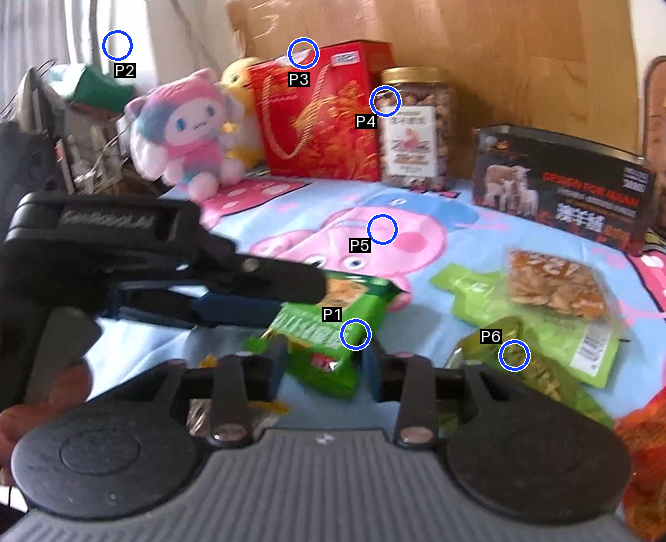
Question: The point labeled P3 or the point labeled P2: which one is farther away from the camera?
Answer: the point labeled P2

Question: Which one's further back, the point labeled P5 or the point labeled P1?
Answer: the point labeled P5

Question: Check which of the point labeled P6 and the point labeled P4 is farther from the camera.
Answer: the point labeled P4

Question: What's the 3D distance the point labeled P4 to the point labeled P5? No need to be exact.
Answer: 7 inches

